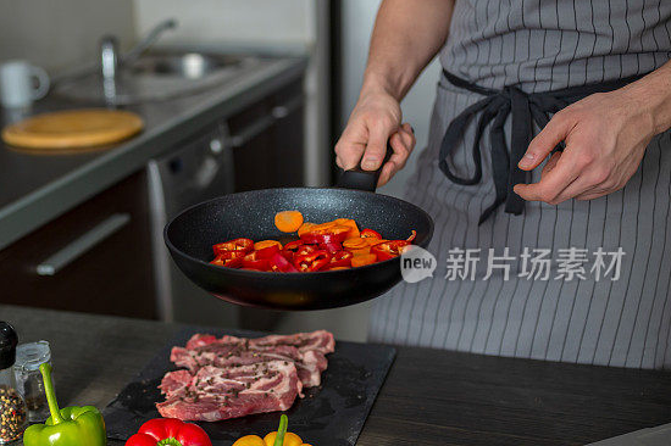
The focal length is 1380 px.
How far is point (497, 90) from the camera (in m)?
1.734
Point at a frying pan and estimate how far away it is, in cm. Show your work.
Pixel: (261, 226)
Endpoints: (171, 252), (432, 230)
Size in pixels = √((432 − 171)² + (252 − 230)²) = 262 px
Physical size ≈ 28.5 cm
Depth = focal length × physical size ÷ size in pixels = 1380 × 28.5 ÷ 262 = 150.1 cm
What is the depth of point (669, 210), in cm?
165.8
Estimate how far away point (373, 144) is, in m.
1.598
